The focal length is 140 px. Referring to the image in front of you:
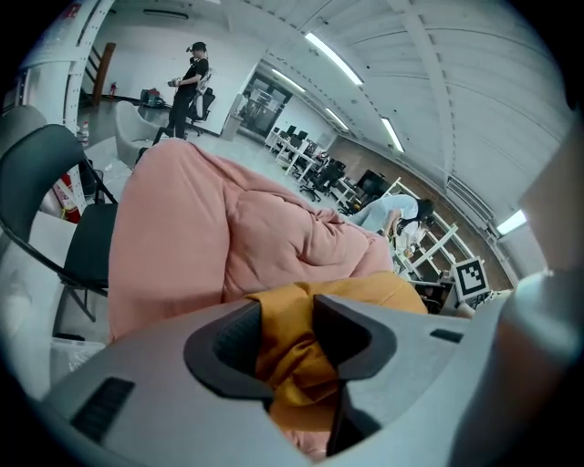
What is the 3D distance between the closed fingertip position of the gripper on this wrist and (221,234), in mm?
126

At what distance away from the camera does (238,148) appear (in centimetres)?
327.2

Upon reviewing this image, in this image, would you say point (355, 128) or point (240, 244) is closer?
point (240, 244)

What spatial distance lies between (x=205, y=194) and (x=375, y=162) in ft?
18.521

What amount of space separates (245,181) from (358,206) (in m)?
4.171

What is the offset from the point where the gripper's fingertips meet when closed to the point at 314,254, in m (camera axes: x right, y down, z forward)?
(0.037, -0.010, 0.139)

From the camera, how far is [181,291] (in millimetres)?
123

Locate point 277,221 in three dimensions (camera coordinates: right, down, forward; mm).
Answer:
(-18, -14, 208)

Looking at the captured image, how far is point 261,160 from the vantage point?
11.338 feet

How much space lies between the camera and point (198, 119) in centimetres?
232.6

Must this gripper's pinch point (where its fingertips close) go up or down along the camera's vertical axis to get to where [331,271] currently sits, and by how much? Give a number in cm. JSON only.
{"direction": "down", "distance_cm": 4.2}

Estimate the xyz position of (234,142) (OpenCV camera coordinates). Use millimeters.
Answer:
(-1608, -2543, 3427)

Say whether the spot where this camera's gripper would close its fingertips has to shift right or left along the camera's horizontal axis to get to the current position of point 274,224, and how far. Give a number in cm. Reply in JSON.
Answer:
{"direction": "left", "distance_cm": 3.1}

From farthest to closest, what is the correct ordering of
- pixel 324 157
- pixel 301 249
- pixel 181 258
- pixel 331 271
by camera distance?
pixel 324 157, pixel 331 271, pixel 301 249, pixel 181 258

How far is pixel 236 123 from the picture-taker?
314.6 centimetres

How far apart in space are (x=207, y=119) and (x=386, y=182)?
5388 mm

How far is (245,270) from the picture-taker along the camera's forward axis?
8.21 inches

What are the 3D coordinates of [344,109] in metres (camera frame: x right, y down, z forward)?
(1.840, -4.073, 3.569)

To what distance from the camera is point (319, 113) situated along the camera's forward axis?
424.7cm

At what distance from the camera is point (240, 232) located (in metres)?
0.187

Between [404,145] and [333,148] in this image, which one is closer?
[404,145]

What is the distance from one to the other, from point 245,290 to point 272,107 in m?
6.230

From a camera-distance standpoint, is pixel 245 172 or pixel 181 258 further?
pixel 245 172

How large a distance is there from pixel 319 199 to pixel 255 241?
3.783 m

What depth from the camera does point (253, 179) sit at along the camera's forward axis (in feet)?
0.666

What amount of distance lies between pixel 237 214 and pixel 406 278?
390.2 centimetres

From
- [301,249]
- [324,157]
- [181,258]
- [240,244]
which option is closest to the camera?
[181,258]
